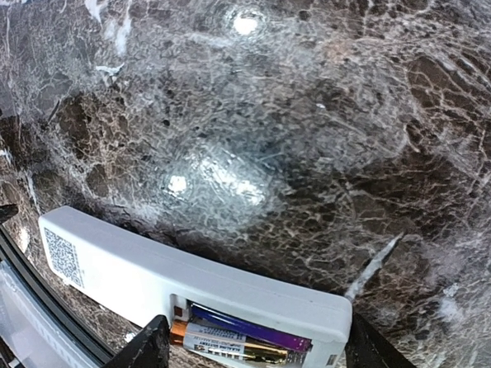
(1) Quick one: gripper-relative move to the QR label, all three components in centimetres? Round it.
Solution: 9 cm left, 1 cm up and 2 cm forward from the fingertips.
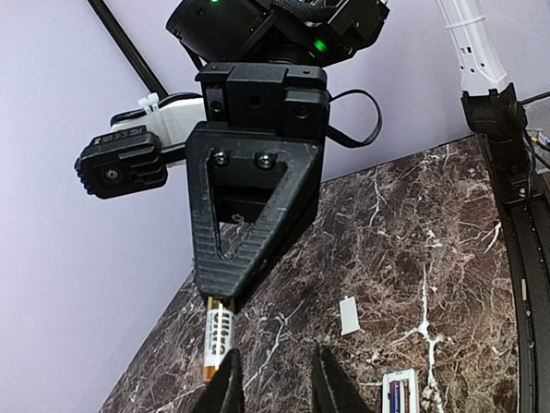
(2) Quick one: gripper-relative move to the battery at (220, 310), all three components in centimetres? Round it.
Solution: 2 cm left, 0 cm up and 2 cm forward from the fingertips.
